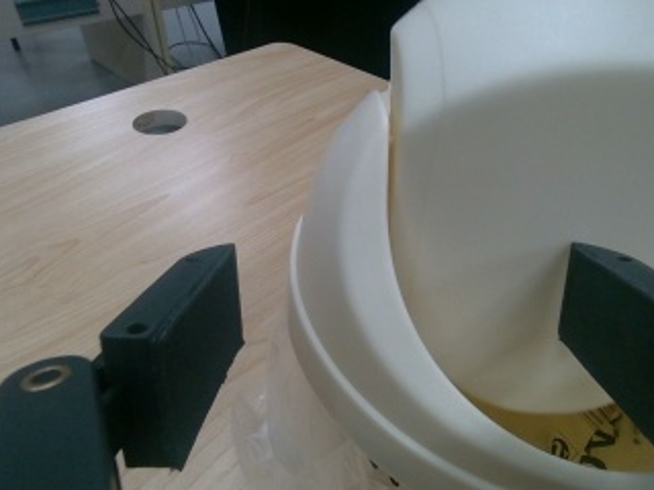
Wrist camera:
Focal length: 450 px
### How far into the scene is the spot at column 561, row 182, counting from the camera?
96 mm

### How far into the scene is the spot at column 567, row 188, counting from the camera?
97 mm

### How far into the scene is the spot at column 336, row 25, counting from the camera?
1274 mm

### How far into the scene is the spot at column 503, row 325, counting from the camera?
96 mm

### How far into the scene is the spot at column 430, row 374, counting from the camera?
81 mm

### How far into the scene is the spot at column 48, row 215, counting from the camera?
336 mm

